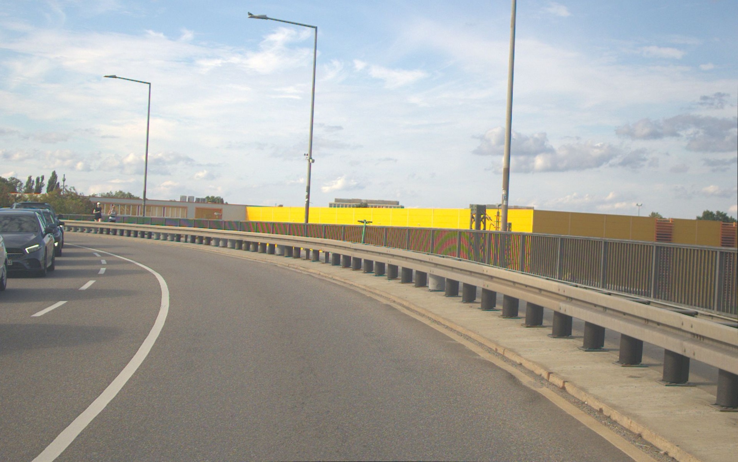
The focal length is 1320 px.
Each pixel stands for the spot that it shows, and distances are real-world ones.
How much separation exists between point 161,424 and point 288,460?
1650 mm

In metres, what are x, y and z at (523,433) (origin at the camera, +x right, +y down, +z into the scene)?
(1.07, 1.40, 8.99)

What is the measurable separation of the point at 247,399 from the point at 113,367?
2.52 meters

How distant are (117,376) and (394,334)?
5220 millimetres

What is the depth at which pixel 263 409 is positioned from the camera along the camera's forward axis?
998 cm

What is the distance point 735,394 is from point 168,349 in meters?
6.73

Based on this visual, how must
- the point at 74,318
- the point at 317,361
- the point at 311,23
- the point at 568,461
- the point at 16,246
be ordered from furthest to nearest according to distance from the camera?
the point at 311,23, the point at 16,246, the point at 74,318, the point at 317,361, the point at 568,461

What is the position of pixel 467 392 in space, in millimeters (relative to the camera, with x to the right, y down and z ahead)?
(863, 1416, 11295)

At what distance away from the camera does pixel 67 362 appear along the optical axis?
41.8 feet

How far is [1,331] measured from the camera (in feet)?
52.1

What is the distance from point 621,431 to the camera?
29.9ft

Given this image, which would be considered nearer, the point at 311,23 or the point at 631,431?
the point at 631,431

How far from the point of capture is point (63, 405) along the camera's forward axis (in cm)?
1002

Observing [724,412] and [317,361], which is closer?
[724,412]

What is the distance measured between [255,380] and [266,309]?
8.19 m

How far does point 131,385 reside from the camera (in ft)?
36.6

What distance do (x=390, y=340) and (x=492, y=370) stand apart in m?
3.04

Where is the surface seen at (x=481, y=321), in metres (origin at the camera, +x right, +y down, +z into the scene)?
(1.51, 1.24, 17.35)

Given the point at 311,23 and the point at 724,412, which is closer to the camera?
the point at 724,412

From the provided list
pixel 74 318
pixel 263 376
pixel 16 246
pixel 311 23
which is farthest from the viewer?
pixel 311 23

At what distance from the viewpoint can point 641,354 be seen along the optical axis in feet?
39.7

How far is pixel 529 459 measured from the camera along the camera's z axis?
8.16 meters

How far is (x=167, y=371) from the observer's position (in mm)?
12219
